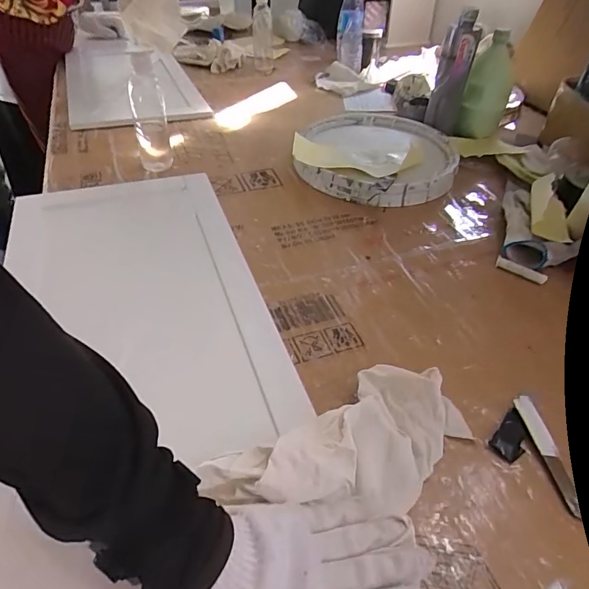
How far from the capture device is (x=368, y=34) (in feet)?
3.718

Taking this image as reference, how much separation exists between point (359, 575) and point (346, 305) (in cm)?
30.8

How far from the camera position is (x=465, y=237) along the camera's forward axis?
66.2 cm

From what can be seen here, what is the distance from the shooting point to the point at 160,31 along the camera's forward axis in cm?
98.4

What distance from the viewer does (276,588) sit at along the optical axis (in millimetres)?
273

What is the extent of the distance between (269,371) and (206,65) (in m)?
1.067

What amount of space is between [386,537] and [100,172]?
727 millimetres

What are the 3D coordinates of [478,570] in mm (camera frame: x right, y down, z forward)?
(141, 211, 336)

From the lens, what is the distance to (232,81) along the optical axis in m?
1.201

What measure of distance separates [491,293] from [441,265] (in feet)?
0.244

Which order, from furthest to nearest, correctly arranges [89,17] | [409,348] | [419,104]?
[89,17], [419,104], [409,348]

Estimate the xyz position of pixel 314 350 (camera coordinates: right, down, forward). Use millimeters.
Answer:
(23, 63, 496)

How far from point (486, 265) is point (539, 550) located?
0.362 m

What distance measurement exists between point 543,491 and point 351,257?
0.350 m

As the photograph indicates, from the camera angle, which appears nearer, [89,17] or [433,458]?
[433,458]

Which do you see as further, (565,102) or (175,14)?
(175,14)

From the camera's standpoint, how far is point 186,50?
123.8 centimetres

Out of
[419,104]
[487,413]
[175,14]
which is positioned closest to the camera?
[487,413]

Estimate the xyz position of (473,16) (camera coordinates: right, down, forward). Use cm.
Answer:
(30.3, -47.0, 73.9)

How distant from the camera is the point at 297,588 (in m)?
0.277

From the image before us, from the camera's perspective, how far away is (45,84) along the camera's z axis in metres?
1.212

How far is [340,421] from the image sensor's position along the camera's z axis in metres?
0.374

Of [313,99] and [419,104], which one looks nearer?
[419,104]
